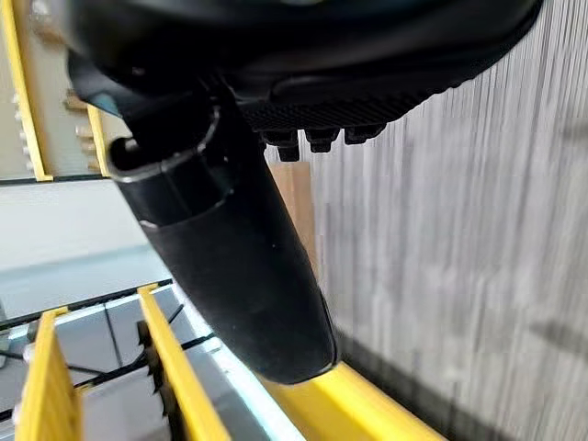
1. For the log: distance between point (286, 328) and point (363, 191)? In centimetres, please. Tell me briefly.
Somewhere around 85.4 cm.
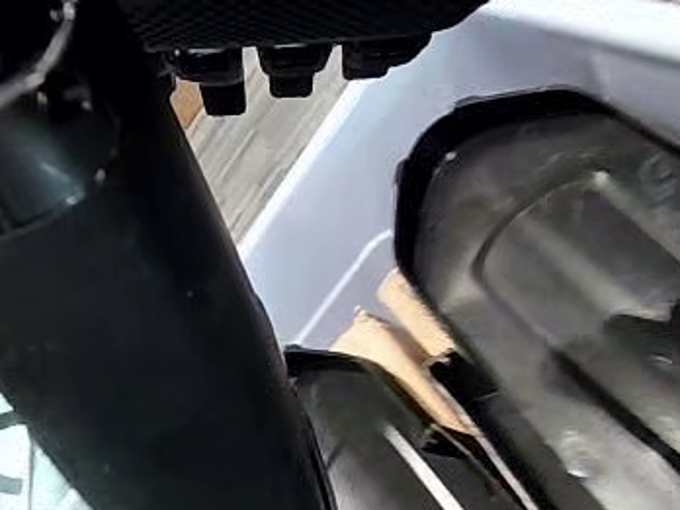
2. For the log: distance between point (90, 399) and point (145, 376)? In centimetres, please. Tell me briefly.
Somewhere around 0.6 cm.
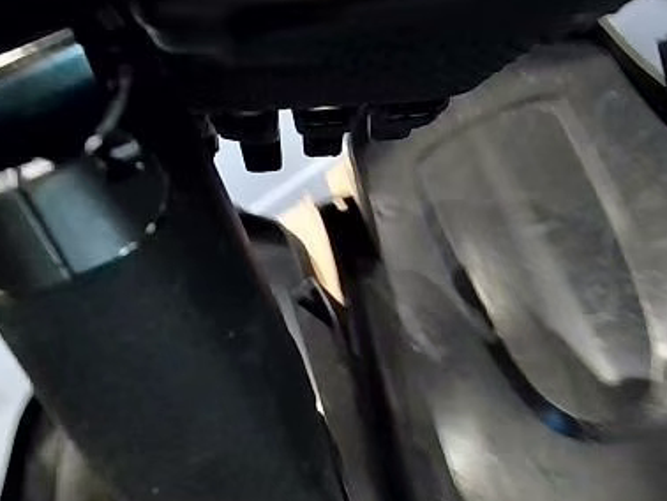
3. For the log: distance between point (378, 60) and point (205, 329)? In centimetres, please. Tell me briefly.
Somewhere around 3.5 cm.
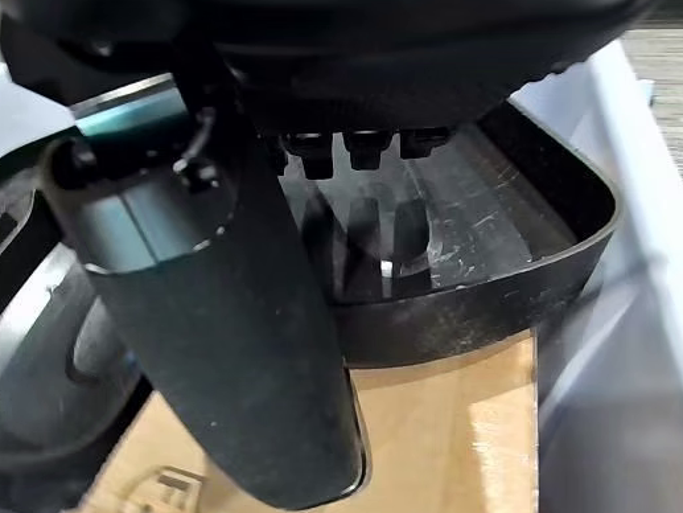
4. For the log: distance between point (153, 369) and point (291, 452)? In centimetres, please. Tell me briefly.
Somewhere around 3.1 cm.
